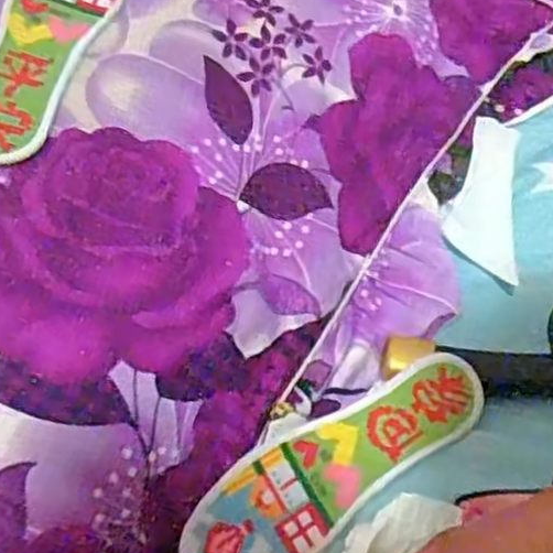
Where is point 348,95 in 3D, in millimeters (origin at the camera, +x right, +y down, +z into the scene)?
(52, -130, 552)

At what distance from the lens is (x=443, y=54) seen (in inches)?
24.03

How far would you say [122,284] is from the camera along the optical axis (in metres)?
0.450

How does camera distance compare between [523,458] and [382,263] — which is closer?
[523,458]

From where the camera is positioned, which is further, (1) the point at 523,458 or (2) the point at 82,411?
(1) the point at 523,458

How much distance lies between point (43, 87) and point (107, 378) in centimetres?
18.8

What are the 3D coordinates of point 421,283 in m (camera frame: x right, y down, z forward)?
(0.104, 0.005, 0.558)

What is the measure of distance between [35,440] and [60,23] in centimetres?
26.8

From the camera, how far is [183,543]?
0.452 metres

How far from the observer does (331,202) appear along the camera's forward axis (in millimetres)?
530

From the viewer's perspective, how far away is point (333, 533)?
1.536 feet

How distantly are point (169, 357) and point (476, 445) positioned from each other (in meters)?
0.203

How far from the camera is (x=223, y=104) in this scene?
1.675ft

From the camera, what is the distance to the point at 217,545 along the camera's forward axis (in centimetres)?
45.6

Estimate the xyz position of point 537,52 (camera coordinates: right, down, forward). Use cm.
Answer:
(22.5, -19.4, 66.5)

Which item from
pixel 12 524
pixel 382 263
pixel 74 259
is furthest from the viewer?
pixel 382 263

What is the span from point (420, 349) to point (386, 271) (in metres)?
0.064

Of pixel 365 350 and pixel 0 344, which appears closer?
pixel 0 344

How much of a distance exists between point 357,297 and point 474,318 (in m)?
0.083

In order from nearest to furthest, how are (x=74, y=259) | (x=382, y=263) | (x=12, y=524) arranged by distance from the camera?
(x=12, y=524), (x=74, y=259), (x=382, y=263)

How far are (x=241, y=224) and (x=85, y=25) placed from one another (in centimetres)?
16.7

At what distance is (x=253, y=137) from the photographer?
0.512 meters

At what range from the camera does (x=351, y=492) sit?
479 millimetres
